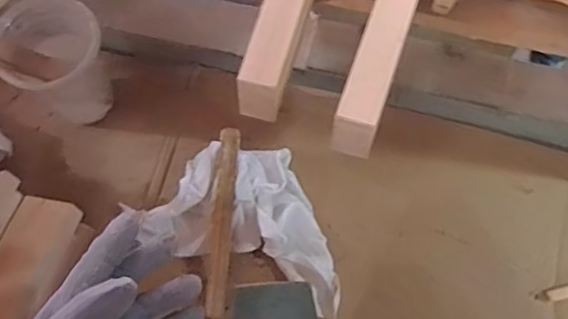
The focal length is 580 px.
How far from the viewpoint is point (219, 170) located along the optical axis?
26.85 inches

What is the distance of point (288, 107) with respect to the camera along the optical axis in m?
0.74

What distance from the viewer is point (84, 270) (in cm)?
38.2

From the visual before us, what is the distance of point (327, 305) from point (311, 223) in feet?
0.31

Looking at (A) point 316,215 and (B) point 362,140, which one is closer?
(B) point 362,140

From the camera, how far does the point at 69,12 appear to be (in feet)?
2.30

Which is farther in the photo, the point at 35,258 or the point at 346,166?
the point at 346,166

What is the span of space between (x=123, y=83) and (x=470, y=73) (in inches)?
17.41

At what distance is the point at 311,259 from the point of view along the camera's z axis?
67.5 centimetres

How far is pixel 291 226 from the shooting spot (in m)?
0.69

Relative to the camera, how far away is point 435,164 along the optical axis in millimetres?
693

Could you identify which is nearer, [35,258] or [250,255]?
[35,258]

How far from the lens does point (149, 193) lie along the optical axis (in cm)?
73.7

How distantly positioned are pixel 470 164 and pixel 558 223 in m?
0.13

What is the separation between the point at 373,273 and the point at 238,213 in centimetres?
17.4

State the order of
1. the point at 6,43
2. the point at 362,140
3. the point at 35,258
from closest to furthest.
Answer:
the point at 362,140 < the point at 35,258 < the point at 6,43

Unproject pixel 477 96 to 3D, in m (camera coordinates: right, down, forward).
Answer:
(0.233, -0.076, 0.698)

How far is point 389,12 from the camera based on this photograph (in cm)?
43.4

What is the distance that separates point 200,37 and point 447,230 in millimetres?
399

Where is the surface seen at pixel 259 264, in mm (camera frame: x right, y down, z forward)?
(-28, 126, 697)

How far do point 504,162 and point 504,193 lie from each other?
0.04m

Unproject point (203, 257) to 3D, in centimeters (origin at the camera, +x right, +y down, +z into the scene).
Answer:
(-9.5, 11.6, 68.9)

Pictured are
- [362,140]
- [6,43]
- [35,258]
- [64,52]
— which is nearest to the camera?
[362,140]
